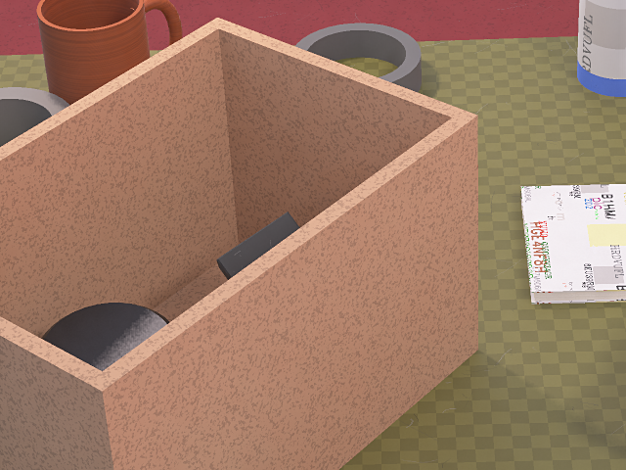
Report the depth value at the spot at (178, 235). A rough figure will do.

121 cm.

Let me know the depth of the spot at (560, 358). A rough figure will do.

116 cm.

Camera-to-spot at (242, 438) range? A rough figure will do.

100 cm.

